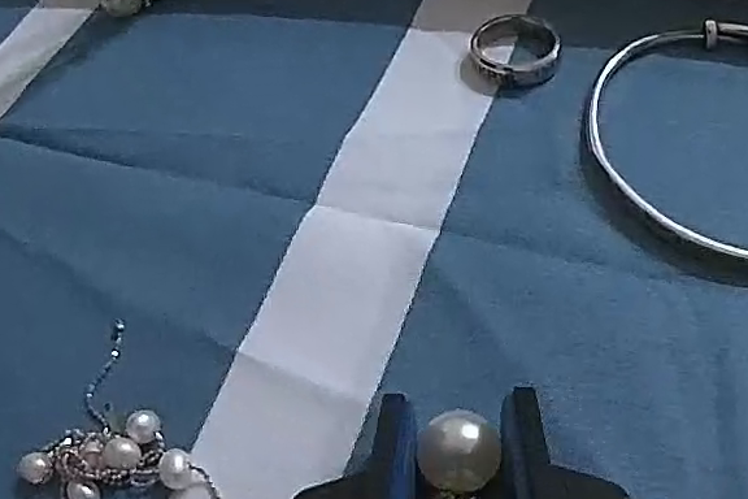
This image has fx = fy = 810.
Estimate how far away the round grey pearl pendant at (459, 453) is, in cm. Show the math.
Physical size ≈ 1.3 cm
Edge pixels: (459, 409), (459, 495)
Apparent size = 495 - 409 = 86 px
Depth = focal length * physical size / apparent size = 810 * 1.3 / 86 = 12.2 cm
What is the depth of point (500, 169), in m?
0.166
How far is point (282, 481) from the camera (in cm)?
12.6
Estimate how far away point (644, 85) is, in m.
0.179
